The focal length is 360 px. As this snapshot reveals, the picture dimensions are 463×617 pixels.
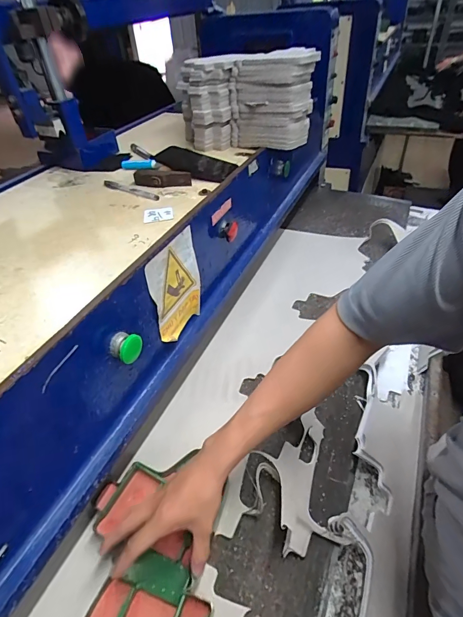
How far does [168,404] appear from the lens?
672mm

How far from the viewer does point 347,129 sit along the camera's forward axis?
5.800 feet

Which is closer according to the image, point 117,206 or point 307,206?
point 117,206

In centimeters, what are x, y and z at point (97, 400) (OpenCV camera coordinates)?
(-17.7, 12.2, 47.9)

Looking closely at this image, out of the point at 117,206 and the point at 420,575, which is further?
the point at 117,206

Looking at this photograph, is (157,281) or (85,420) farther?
(157,281)

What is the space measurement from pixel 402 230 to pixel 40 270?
966mm

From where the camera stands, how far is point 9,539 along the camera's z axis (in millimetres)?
389

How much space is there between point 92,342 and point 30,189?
0.463 m

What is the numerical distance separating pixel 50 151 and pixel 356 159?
1.551 metres

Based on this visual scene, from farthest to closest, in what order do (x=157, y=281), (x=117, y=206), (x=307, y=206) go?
(x=307, y=206) > (x=117, y=206) > (x=157, y=281)

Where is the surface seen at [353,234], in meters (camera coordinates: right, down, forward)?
(0.363, -0.220, 1.083)

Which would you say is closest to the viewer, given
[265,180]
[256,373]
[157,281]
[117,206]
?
[157,281]

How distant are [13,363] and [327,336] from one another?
1.143 feet

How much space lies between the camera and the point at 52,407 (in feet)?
1.336

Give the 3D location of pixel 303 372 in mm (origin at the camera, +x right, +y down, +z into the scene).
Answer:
(89, 79, 446)

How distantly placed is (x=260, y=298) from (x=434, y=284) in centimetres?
56.6

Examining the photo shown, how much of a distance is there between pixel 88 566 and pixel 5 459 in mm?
239

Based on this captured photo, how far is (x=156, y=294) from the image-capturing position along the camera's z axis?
1.768 ft

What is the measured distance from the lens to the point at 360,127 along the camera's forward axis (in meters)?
1.773

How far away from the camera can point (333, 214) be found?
3.903ft

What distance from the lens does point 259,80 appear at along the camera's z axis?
712 mm

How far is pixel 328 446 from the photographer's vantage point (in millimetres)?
607
